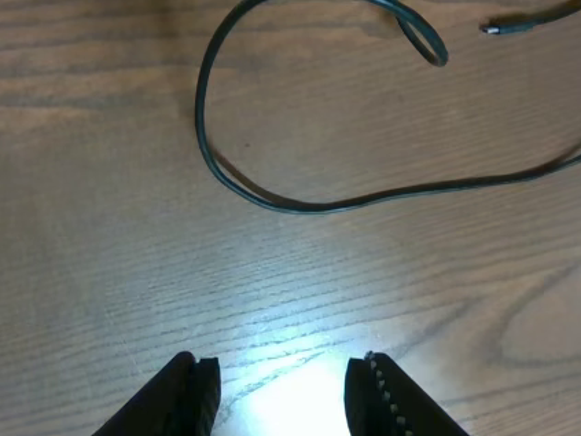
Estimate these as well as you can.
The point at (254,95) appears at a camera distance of 26 cm.
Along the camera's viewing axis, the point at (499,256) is 31 cm out.
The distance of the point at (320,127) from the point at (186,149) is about 8 cm.
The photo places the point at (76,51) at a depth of 24 cm.
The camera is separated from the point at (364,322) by 30 cm.
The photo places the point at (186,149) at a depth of 26 cm.
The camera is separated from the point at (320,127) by 27 cm.
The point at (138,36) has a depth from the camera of 25 cm.
